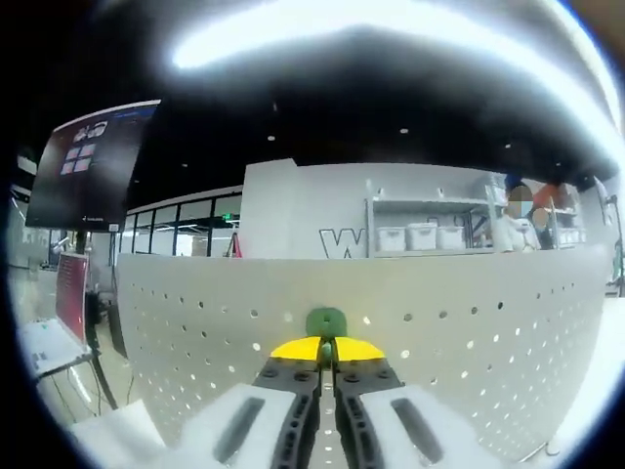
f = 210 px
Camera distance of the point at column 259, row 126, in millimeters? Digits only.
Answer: 2104
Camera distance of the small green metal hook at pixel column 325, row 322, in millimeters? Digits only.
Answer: 136
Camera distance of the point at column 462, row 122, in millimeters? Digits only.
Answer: 1749
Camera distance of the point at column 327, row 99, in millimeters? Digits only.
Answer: 1741
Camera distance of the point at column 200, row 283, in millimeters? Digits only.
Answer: 139
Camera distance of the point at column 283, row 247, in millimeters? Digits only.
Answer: 2545
